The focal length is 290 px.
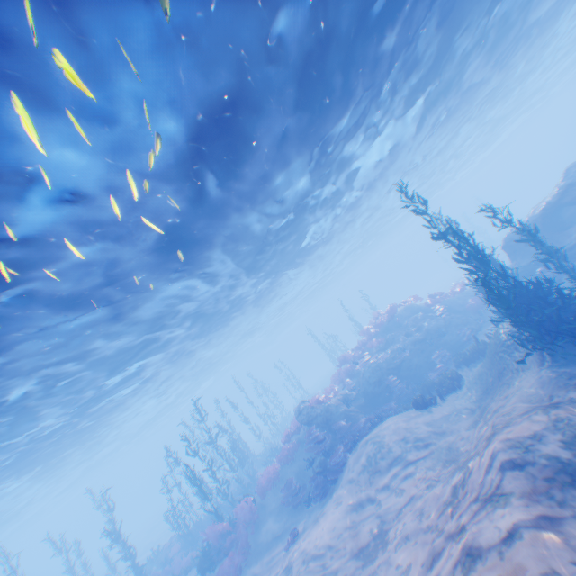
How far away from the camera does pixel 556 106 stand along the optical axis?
68562mm

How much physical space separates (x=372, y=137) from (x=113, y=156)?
43.9ft

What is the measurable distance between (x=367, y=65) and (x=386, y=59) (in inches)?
44.7

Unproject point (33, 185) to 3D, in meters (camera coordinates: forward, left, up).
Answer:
(6.39, 5.64, 2.27)

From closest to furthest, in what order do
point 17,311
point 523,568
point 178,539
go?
point 523,568 → point 17,311 → point 178,539

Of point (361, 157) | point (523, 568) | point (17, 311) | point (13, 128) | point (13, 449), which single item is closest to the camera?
point (523, 568)

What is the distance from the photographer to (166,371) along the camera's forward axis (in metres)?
27.8

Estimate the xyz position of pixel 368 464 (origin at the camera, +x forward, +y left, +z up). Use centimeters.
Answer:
(1130, -316, -694)

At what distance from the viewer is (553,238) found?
16906 millimetres

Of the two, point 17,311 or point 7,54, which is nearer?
point 7,54

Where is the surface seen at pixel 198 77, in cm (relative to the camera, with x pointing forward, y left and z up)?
(684, 213, 499)

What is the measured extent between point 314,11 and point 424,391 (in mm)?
17296

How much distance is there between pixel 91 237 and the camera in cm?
860

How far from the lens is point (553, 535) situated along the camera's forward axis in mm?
3674

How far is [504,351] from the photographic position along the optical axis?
10070 mm

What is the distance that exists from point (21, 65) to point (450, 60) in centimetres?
1771

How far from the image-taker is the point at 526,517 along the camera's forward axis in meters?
3.98

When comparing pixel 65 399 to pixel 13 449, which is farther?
pixel 13 449

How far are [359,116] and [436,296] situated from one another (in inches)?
630

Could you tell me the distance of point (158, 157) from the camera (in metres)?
7.89

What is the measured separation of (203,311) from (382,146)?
52.9 feet

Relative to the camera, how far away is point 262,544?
14008 mm

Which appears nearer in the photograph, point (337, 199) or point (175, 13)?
point (175, 13)
